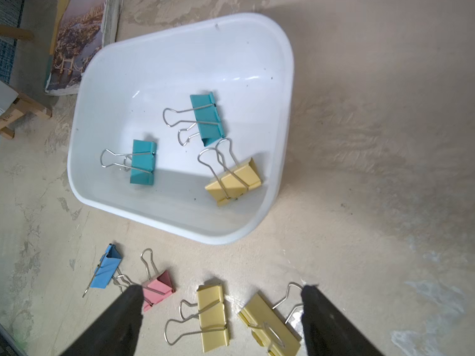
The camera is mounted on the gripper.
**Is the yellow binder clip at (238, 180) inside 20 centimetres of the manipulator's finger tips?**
yes

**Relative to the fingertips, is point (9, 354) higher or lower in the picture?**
lower

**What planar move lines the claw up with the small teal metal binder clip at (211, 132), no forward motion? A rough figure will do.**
1 centimetre to the left and 3 centimetres up

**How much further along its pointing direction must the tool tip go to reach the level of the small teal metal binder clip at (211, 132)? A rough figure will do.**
16 centimetres

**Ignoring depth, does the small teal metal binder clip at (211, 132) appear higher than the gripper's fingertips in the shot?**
yes

